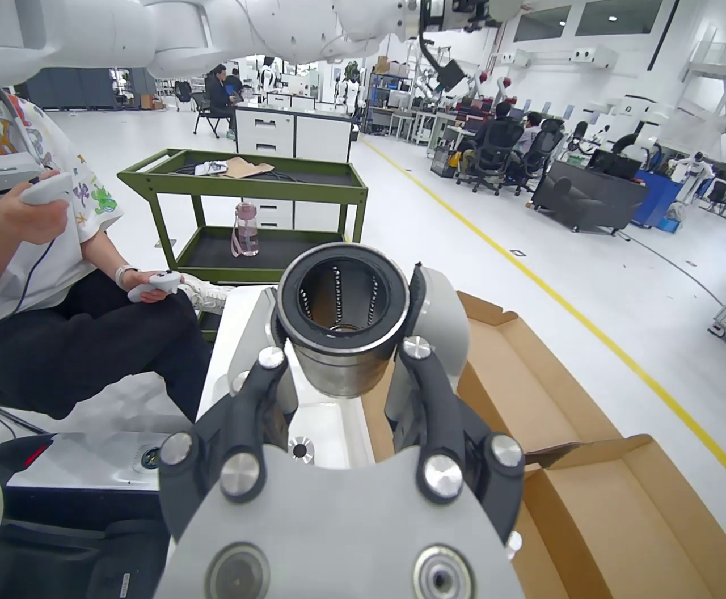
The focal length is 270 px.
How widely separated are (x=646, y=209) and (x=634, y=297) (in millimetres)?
2088

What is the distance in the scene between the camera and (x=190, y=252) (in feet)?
3.43

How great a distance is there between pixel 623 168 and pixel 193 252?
3850 millimetres

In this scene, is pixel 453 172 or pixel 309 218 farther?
pixel 453 172

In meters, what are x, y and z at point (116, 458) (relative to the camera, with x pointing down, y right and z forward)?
(0.365, -0.503, 0.535)

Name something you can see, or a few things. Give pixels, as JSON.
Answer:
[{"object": "steel cylindrical bearing", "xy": [343, 324]}]

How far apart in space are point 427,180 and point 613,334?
2.79 meters

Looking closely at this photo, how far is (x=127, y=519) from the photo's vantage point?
53.9cm

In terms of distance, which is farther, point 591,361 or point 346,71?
point 346,71

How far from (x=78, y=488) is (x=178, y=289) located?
1.484 ft

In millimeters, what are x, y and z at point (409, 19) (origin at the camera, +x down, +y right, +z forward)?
(-417, 85, 399)

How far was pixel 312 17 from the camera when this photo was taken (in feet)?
1.29

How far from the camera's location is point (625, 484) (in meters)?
0.35

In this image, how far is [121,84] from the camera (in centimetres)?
432.1

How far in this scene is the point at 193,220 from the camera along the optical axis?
2.08m

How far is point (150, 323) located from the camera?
552 millimetres

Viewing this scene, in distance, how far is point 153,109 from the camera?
15.512ft

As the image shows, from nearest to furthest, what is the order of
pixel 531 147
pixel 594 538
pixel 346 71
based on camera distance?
pixel 594 538, pixel 531 147, pixel 346 71
